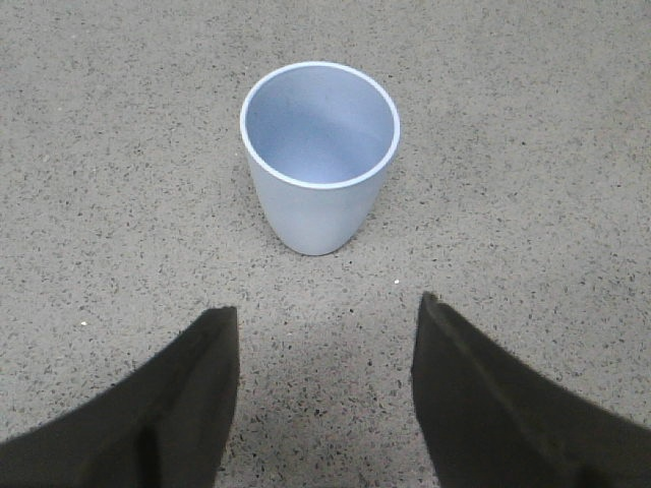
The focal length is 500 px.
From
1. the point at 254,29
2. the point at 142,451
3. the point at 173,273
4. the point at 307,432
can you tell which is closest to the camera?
the point at 142,451

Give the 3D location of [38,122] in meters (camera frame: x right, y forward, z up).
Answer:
(-0.210, 0.367, 0.072)

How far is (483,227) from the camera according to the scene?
344 mm

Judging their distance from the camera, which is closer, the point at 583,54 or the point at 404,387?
the point at 404,387

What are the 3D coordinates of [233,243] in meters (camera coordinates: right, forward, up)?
(-0.061, 0.328, -0.015)

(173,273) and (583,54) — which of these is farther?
(583,54)

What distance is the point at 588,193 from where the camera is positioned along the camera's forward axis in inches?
14.24

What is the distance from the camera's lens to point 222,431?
0.101m

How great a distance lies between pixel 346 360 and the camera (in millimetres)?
296

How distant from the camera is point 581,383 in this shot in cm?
29.7

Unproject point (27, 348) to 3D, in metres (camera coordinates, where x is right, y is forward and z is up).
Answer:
(-0.172, 0.290, -0.073)

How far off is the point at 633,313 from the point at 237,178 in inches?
10.82

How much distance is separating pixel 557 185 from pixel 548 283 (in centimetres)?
7.9

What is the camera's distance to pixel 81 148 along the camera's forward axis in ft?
1.172

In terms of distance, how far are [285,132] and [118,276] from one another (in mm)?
138

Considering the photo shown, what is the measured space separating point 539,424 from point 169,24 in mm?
432

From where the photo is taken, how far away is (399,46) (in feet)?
1.389

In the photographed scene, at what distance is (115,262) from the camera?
318 millimetres

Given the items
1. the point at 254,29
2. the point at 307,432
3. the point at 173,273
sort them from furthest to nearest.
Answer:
the point at 254,29
the point at 173,273
the point at 307,432

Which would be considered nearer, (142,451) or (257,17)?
(142,451)

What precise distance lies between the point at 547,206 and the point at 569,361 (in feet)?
0.356

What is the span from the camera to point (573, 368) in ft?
0.988

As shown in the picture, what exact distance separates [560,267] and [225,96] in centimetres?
27.2
